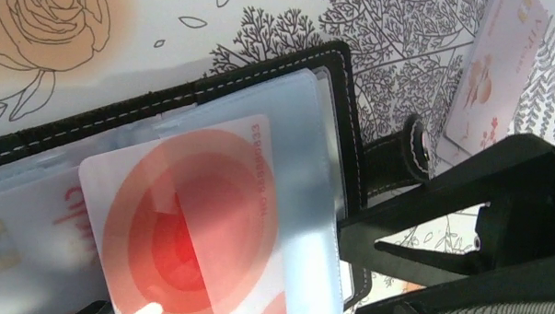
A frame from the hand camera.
Prompt: What is the depth value of the surface at (108, 90), in centimetres?
Response: 9.5

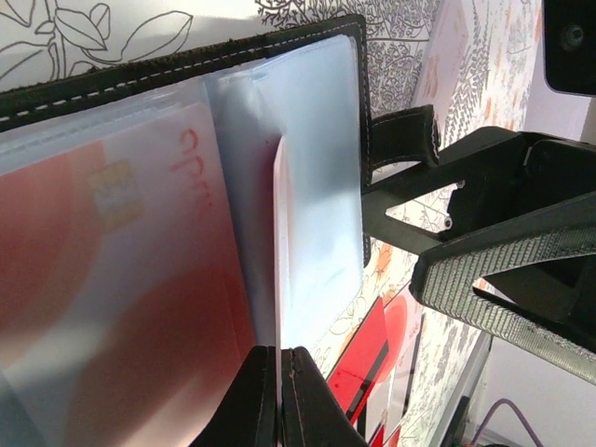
Prompt: What is the depth value of the surface at (364, 92), in centimetres?
Response: 14.9

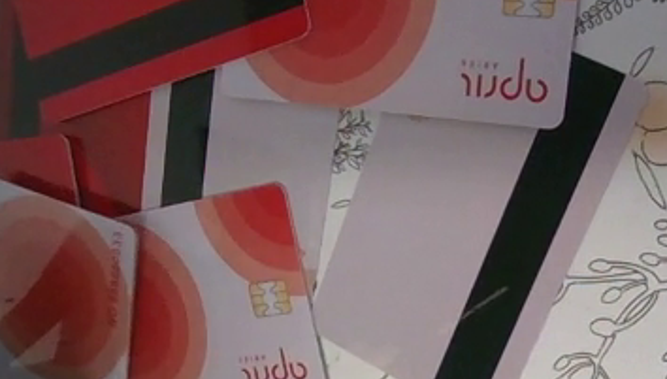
Prompt: What is the depth value of the surface at (526, 6), in centimetres?
Response: 17.1

